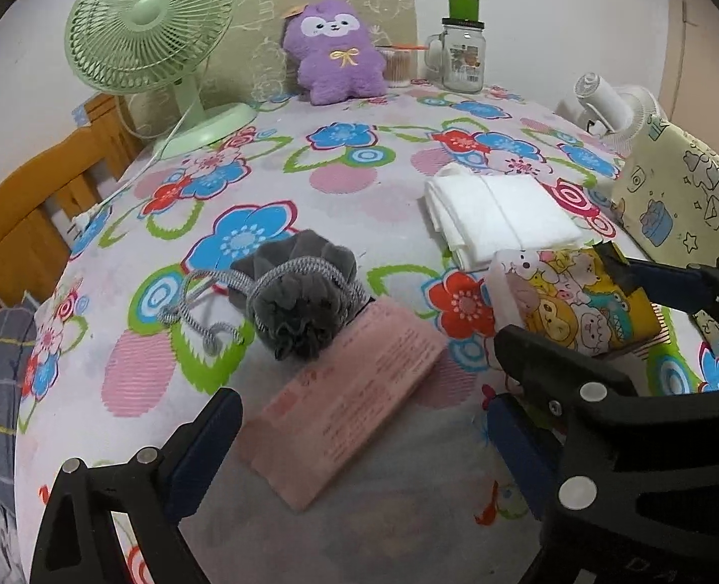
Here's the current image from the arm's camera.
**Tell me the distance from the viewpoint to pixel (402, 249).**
Somewhere near 17.3 centimetres.

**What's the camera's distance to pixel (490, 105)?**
Pixel (490, 105) sits about 37.8 centimetres away.

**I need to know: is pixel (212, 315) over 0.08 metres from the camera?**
yes

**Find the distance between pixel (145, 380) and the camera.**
Maybe 12.8 centimetres.

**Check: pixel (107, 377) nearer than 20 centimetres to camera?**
yes

